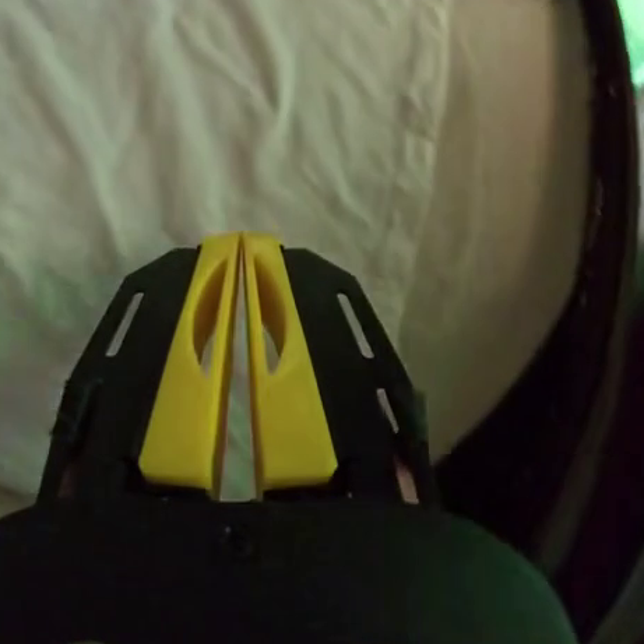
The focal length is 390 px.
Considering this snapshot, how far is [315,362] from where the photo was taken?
0.082m

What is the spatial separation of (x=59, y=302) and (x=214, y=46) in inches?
6.66

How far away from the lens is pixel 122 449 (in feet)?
0.203

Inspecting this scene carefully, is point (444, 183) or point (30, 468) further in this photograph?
point (444, 183)

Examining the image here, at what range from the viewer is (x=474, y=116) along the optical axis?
0.785 ft

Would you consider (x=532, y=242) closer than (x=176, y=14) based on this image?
No

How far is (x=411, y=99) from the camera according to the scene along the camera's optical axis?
0.222 meters

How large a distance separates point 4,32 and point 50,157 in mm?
100

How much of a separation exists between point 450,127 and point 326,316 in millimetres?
205

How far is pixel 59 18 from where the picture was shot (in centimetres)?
14.9

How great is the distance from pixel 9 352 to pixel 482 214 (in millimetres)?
295

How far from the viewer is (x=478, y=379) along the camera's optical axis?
0.257 meters

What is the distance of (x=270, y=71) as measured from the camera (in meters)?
0.193

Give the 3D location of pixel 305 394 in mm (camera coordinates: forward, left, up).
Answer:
(76, 3, -14)

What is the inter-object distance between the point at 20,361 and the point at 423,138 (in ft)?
0.879

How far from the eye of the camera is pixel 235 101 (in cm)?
18.8

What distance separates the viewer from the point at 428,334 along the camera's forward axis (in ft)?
0.783

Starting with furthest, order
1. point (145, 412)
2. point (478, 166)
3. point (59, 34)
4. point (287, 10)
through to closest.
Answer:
1. point (478, 166)
2. point (287, 10)
3. point (59, 34)
4. point (145, 412)

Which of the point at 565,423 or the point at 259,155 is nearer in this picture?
the point at 259,155

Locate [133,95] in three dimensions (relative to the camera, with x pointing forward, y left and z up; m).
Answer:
(0.170, 0.099, 0.121)

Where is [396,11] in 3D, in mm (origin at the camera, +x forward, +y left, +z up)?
(216, -63, 206)

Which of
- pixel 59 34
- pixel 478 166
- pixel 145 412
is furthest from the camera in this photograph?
pixel 478 166
